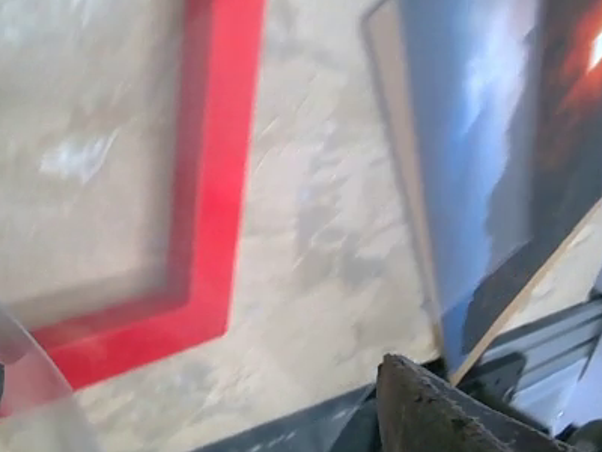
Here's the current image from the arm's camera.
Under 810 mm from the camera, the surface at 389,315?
Yep.
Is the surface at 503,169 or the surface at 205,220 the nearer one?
The surface at 205,220.
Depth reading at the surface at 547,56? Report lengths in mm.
Roughly 384 mm.
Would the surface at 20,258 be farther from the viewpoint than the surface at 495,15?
Nope.
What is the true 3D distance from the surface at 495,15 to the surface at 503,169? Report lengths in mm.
Roughly 102 mm.
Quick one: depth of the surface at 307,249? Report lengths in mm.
Roughly 298 mm.
